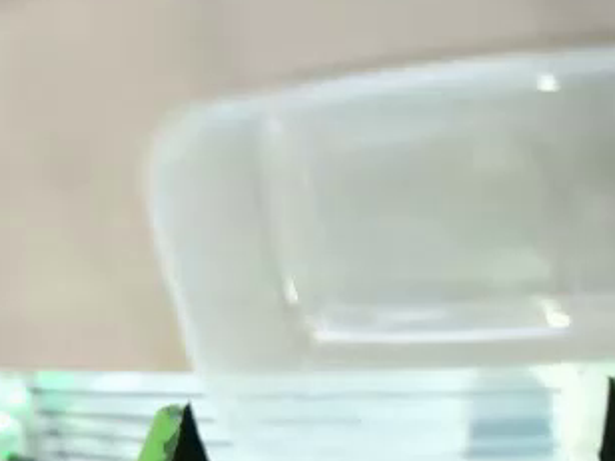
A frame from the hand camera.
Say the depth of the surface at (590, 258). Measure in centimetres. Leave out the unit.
40.5
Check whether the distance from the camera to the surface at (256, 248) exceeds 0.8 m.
No
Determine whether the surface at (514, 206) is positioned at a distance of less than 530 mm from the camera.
Yes
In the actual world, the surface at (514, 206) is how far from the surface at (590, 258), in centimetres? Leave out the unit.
5.6
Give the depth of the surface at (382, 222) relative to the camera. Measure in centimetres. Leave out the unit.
43.6
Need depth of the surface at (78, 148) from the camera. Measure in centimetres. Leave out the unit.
48.1
